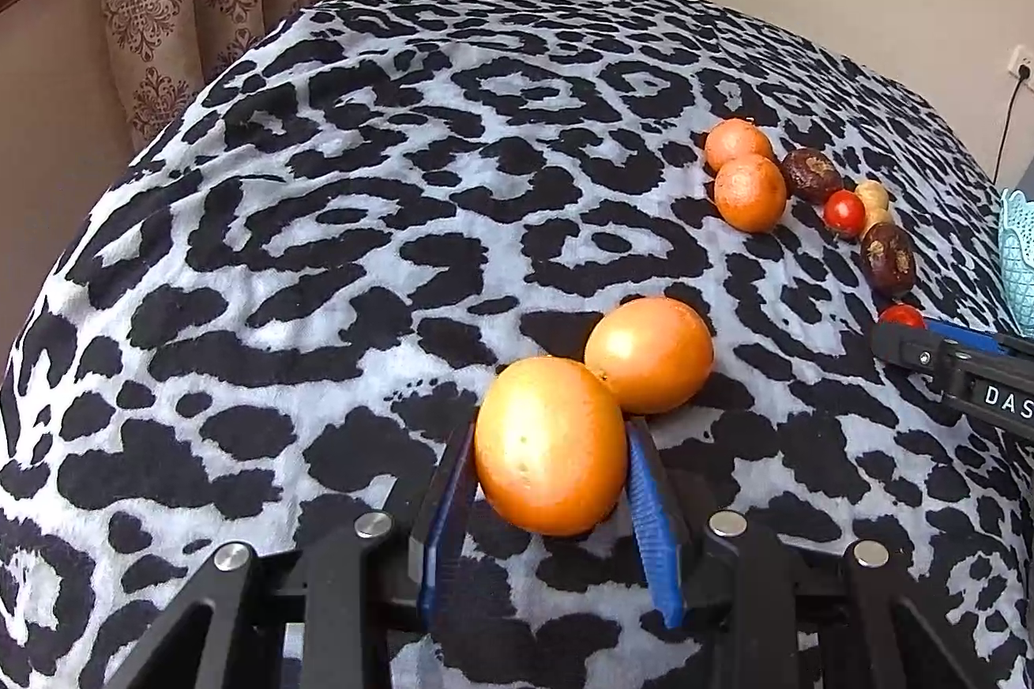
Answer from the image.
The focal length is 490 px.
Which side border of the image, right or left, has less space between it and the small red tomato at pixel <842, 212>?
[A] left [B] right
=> [B]
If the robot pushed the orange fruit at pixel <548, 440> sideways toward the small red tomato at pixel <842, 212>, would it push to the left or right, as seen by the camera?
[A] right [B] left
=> [A]
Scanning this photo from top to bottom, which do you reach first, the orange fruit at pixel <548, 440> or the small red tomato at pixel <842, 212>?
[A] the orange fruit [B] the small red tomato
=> [B]
